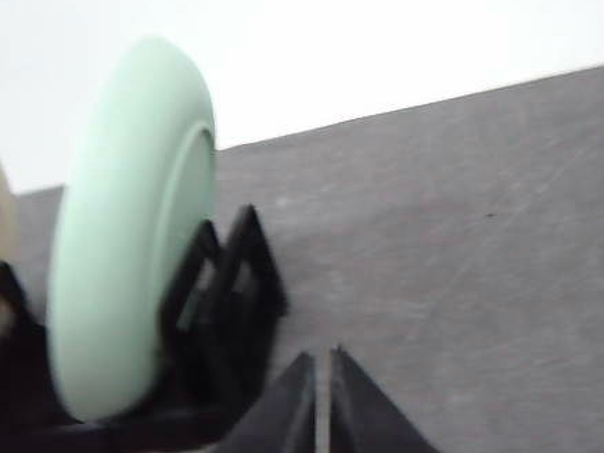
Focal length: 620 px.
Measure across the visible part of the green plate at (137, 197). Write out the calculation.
Actual size ≈ 17.2 cm
Edge pixels: (72, 414), (184, 56)
Apparent size = √((184 − 72)² + (414 − 56)²) = 375 px
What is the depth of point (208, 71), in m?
0.713
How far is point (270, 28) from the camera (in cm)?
68.8
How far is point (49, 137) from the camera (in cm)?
75.6
